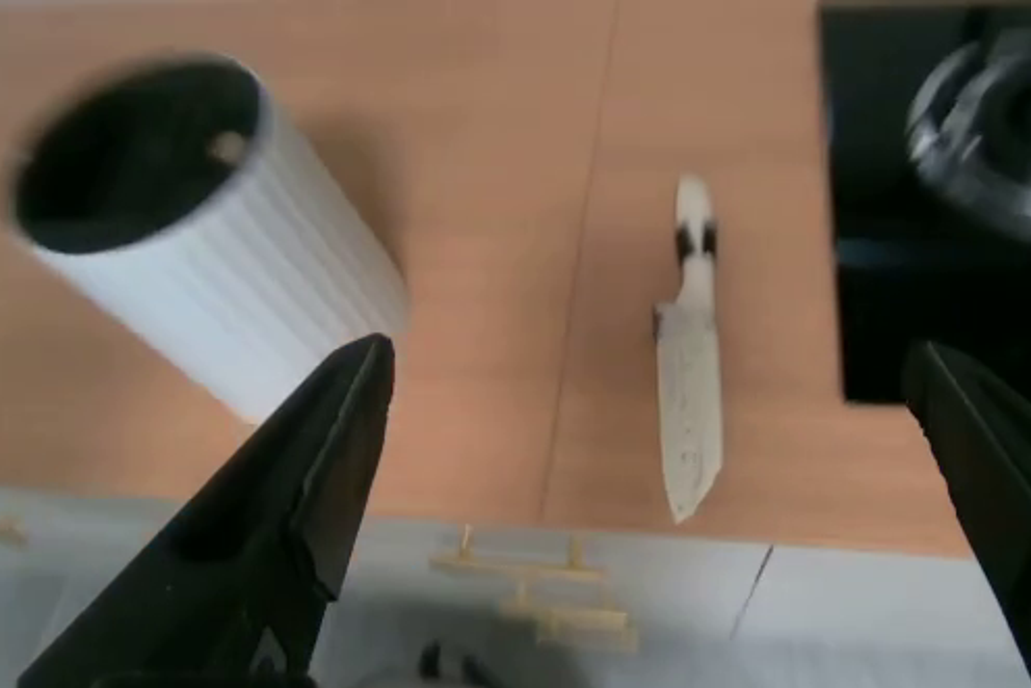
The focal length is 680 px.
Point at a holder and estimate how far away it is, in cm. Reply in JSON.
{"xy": [192, 227], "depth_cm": 32.7}
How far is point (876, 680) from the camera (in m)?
1.05
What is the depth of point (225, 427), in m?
0.49
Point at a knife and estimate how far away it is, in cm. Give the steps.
Position in the image: (686, 385)
Edges: (657, 350), (718, 347)
Size in pixels = √((718 - 657)² + (350 - 347)²) = 61 px
Real size ≈ 4.1 cm
Depth = focal length · real size / size in pixels = 680 · 4.1 / 61 = 45.7 cm
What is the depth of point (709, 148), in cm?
55.7
